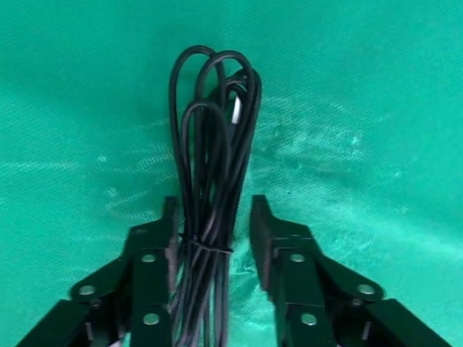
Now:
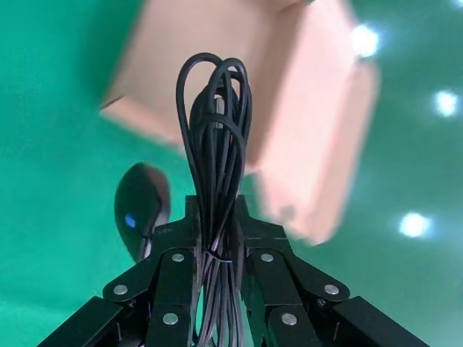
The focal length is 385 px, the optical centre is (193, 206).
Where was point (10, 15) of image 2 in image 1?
out of view
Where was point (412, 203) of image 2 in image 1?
out of view
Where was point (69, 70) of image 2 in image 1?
out of view
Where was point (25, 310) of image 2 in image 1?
[455, 245]
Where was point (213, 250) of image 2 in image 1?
moved
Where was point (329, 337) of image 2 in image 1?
on the gripper
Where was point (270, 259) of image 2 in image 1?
on the gripper
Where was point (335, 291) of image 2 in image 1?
on the gripper
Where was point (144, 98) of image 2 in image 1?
out of view
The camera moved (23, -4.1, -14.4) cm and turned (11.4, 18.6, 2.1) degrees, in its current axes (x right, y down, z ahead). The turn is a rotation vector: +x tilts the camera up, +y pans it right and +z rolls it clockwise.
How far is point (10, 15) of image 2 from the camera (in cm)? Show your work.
In image 1: out of view, so can't triangulate
Depth by eye: about 34.3 cm
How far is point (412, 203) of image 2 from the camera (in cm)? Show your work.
In image 1: out of view, so can't triangulate
Depth by eye: about 66.0 cm
